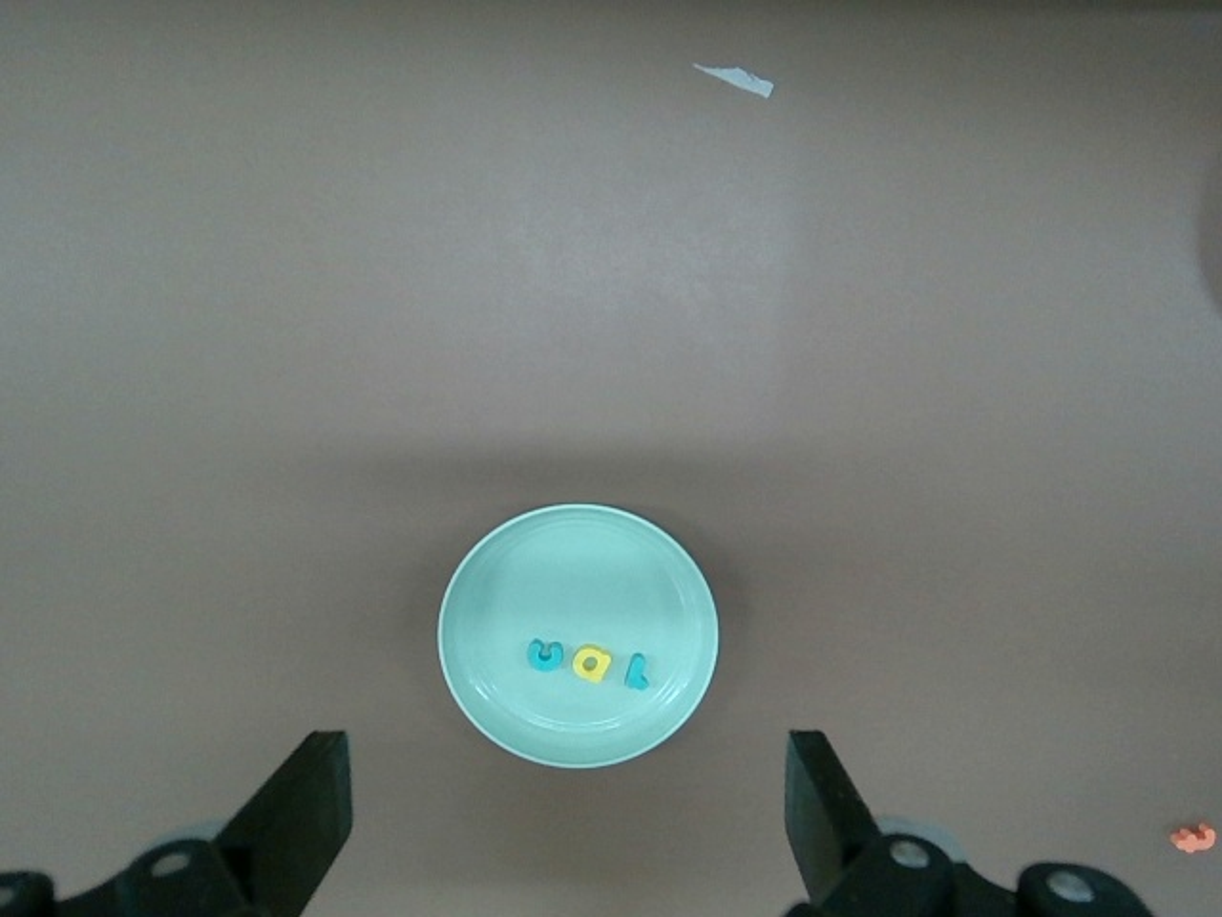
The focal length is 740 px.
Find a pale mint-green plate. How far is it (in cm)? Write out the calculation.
Location: (575, 574)
Edges: (440, 636), (716, 636)
Size in pixels = 716 − 440 = 276 px
Actual size ≈ 19.6 cm
Distance from the camera = focal length × actual size ÷ size in pixels = 740 × 19.6 ÷ 276 = 52.6 cm
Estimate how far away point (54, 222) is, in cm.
49.1
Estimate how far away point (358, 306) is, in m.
0.51
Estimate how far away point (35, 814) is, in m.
0.56
